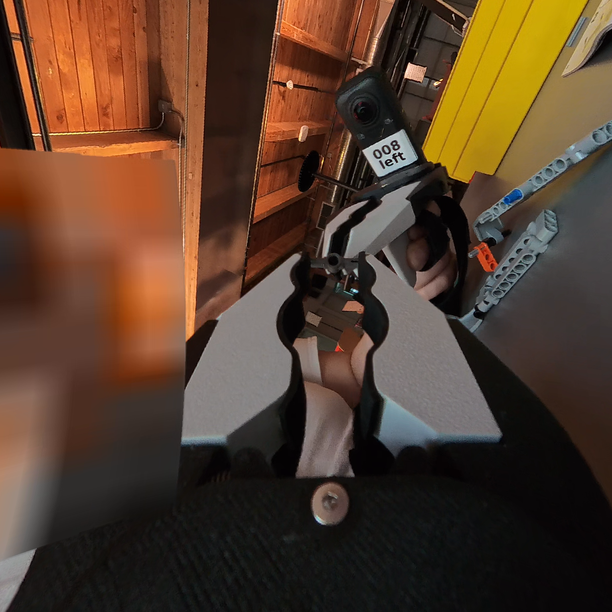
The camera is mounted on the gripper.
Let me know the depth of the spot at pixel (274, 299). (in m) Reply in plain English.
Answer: Looking through the camera, the spot at pixel (274, 299) is about 0.10 m away.
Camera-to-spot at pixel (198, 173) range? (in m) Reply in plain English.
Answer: From the viewpoint of this photo, the spot at pixel (198, 173) is 3.35 m away.
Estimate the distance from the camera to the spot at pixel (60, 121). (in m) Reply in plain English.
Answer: In this image, the depth of the spot at pixel (60, 121) is roughly 2.48 m.
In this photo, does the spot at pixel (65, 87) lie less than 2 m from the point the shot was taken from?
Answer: no
